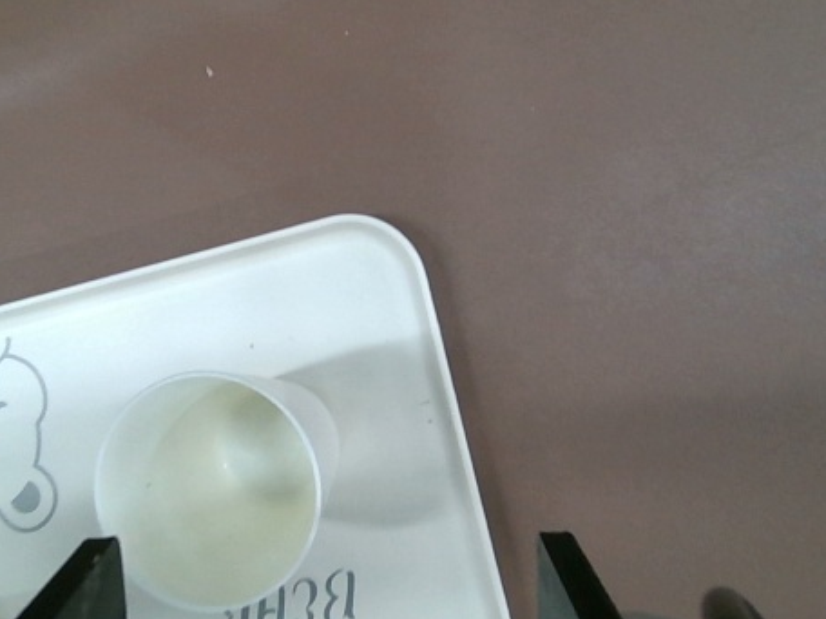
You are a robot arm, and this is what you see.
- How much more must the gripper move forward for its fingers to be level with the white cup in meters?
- 0.144 m
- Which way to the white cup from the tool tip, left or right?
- Left
